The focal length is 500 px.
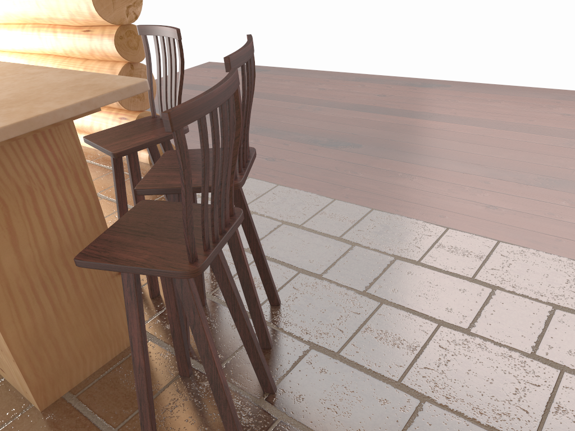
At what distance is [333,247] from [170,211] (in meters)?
1.43

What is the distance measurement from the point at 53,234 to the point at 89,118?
2.96 m

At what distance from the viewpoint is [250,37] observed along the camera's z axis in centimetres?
190

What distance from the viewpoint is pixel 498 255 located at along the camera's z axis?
273 centimetres

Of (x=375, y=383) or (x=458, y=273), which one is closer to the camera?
(x=375, y=383)

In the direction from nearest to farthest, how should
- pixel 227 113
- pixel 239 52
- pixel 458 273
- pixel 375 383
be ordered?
pixel 227 113
pixel 239 52
pixel 375 383
pixel 458 273

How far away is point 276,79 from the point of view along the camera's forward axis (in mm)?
6598

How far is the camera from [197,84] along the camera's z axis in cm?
682

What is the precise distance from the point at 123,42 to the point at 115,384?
276cm

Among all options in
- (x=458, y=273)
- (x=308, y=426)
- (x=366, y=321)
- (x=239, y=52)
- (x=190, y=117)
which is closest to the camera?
(x=190, y=117)

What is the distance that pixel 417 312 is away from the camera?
2.40 m

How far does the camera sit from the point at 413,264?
2.75 m

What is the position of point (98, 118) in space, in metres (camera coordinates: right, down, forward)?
(-1.72, -0.88, 4.53)

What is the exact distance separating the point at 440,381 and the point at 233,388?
0.86 meters

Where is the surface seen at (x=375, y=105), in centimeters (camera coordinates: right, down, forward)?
(93, -116, 524)

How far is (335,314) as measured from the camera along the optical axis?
8.04 ft

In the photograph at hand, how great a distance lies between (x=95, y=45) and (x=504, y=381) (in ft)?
12.3

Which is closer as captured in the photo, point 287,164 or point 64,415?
point 64,415

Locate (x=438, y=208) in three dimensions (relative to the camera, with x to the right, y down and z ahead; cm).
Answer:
(99, -5, 324)

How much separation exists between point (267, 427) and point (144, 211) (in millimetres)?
952

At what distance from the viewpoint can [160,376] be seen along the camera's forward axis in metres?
2.21

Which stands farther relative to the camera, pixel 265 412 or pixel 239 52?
pixel 265 412

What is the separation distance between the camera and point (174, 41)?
7.91 ft
